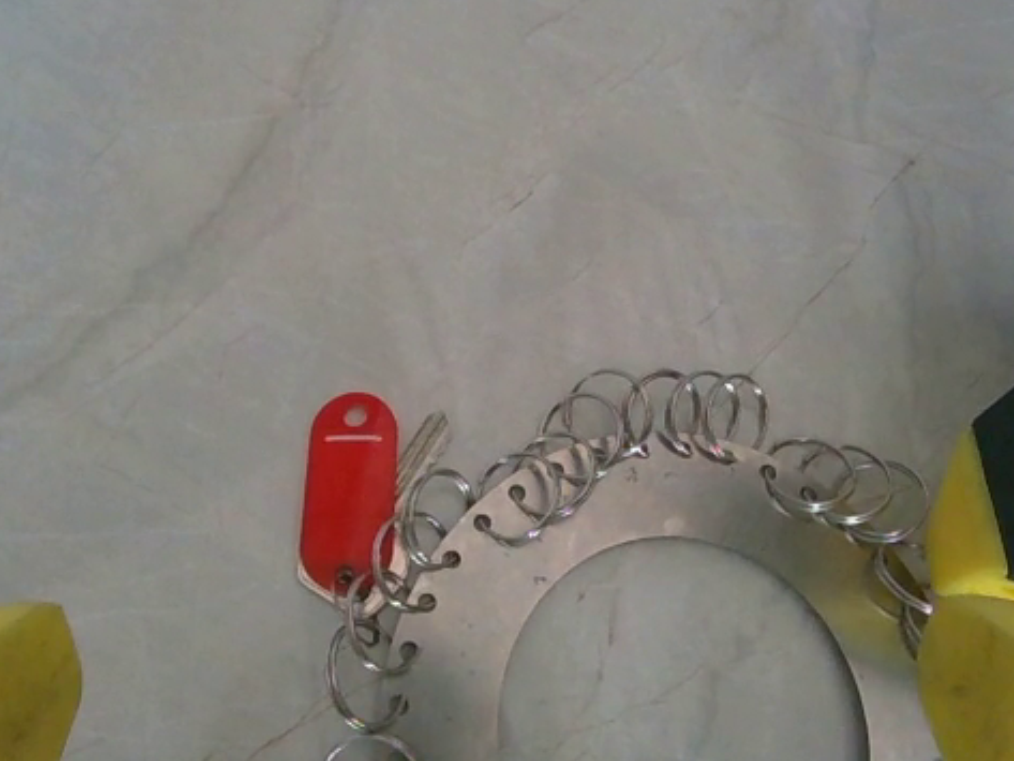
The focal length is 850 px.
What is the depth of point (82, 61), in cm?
24.8
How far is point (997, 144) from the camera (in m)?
0.271
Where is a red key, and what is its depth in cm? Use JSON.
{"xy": [352, 457], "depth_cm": 20.8}
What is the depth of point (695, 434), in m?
0.222
